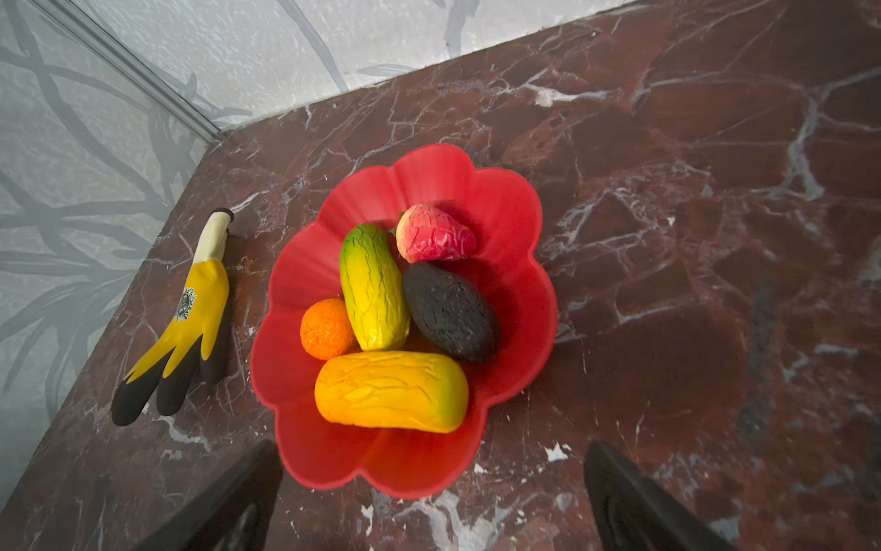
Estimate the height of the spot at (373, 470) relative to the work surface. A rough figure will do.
around 5 cm
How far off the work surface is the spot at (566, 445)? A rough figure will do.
around 0 cm
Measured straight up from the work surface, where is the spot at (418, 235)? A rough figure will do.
around 5 cm
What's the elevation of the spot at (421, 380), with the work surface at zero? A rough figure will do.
around 6 cm
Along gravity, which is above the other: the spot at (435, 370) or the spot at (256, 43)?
the spot at (256, 43)
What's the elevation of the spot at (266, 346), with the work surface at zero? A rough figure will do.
around 5 cm
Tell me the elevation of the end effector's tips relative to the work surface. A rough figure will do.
around 13 cm
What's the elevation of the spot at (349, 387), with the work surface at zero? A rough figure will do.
around 5 cm
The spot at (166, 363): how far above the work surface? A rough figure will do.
around 4 cm
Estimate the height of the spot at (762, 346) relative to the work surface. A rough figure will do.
around 0 cm
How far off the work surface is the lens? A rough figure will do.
around 23 cm
